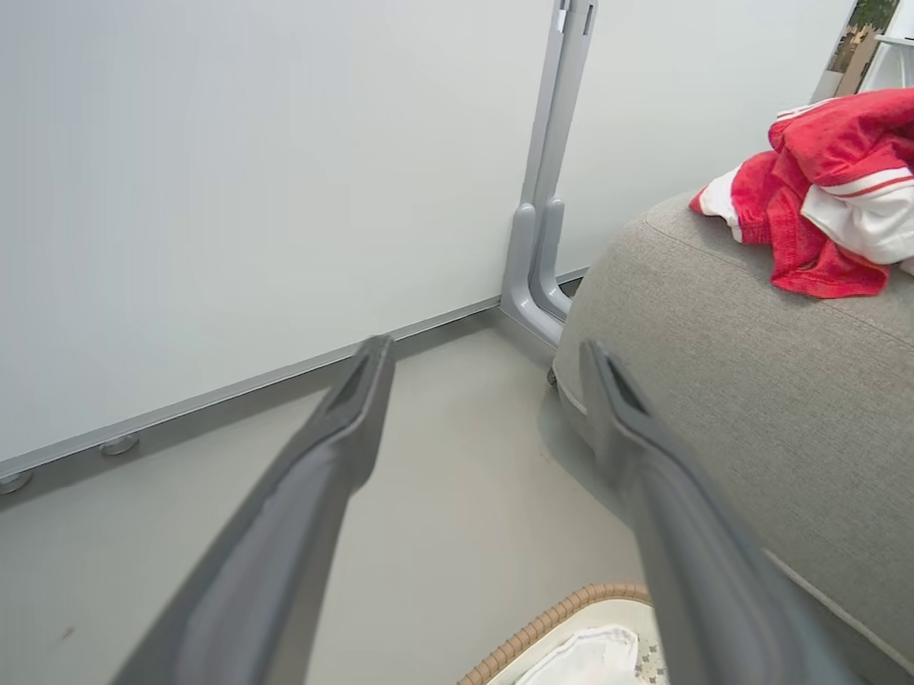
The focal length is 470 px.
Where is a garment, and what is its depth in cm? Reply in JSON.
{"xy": [859, 196], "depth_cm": 31.6}
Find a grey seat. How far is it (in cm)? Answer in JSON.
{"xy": [876, 412], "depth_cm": 30.7}
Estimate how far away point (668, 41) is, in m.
0.671
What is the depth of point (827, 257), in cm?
33.9
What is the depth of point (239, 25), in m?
0.350
